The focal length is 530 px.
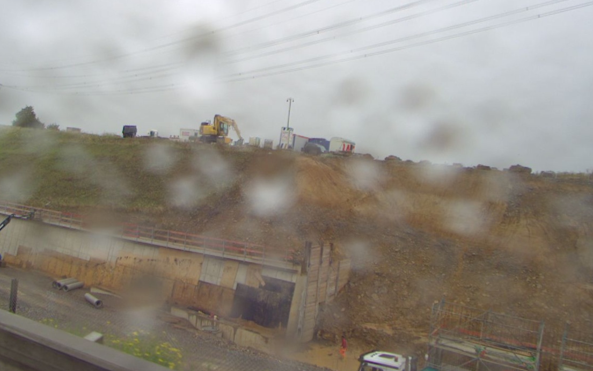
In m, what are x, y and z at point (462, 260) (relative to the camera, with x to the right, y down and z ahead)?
(14.44, 6.43, 49.63)

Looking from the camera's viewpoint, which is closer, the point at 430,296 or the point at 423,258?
the point at 430,296

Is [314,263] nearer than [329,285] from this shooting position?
Yes

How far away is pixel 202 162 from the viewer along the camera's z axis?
60542mm

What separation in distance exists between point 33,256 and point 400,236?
1508 inches

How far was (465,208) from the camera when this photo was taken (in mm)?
55417

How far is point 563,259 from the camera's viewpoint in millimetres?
49500

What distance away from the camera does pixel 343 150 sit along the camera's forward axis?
76.1 m

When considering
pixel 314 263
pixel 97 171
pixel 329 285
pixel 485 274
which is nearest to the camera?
pixel 314 263

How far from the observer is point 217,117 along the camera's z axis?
235 ft

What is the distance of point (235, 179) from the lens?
55242 mm

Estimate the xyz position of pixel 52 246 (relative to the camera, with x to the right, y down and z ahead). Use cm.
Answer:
(-2557, 612, 5262)

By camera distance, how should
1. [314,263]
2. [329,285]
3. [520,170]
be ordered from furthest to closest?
[520,170], [329,285], [314,263]

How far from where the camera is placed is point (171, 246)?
44426mm

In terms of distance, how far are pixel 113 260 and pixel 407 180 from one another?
106 feet

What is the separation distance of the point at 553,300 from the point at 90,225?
42804 mm

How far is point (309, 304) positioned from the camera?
4160 cm

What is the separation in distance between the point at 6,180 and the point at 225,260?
4514 cm

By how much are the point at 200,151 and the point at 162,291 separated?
2310cm

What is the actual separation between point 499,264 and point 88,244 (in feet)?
124

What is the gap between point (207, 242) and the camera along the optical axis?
42.6 metres

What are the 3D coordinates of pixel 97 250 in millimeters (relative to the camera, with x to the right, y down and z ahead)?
(-19267, 6053, 49142)

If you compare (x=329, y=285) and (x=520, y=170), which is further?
(x=520, y=170)
